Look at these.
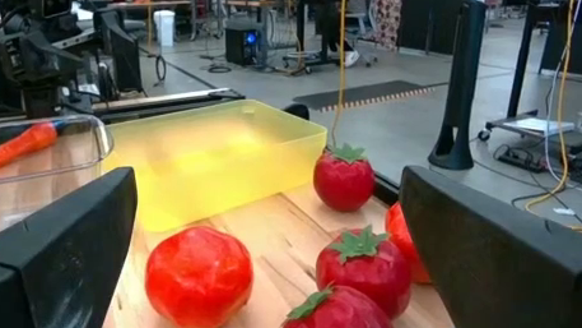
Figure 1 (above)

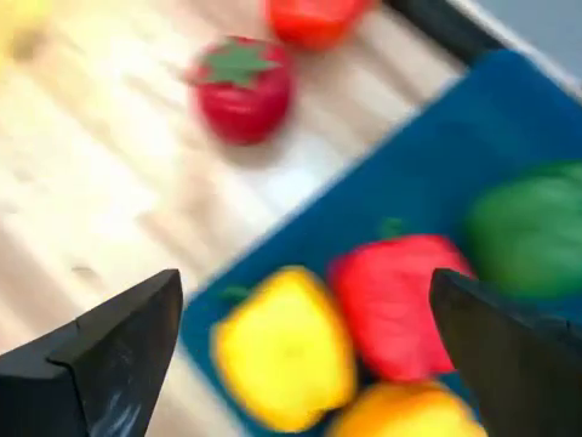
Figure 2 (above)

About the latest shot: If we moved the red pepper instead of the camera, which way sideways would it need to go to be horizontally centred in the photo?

left

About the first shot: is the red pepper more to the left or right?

left

